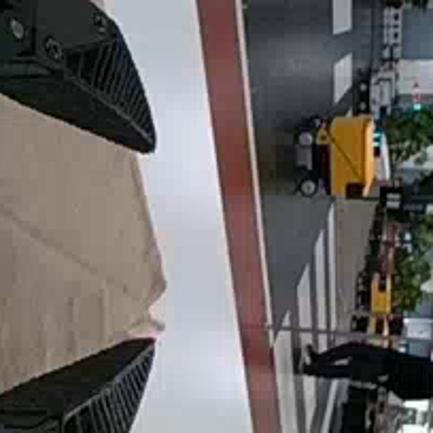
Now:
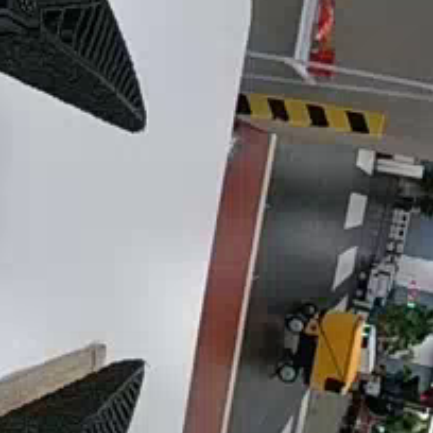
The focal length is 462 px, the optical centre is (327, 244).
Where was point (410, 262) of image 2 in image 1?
[410, 66]
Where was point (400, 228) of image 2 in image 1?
[393, 29]
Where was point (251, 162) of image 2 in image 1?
out of view
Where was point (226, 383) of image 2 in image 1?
[252, 200]
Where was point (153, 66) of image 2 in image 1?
out of view
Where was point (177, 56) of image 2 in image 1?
out of view
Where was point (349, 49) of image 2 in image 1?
out of view
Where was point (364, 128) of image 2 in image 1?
out of view
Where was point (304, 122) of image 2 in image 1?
out of view
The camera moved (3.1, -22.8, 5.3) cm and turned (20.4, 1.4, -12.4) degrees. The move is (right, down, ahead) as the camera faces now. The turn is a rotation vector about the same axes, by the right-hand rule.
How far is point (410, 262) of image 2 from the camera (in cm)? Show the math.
In image 1: (410, 66)
Lens distortion: small
Without the rotation = (410, 66) rotated by (-20.4, -1.4, 12.4) degrees = (410, 257)
Disparity in y = 257 − 262 = -5 px, too small to triangulate
Depth ≈ 1466.6 cm
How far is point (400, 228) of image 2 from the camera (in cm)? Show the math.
In image 1: (393, 29)
Lens distortion: small
Without the rotation = (393, 29) rotated by (-20.4, -1.4, 12.4) degrees = (400, 222)
Disparity in y = 222 − 228 = -6 px, too small to triangulate
Depth ≈ 1455.1 cm
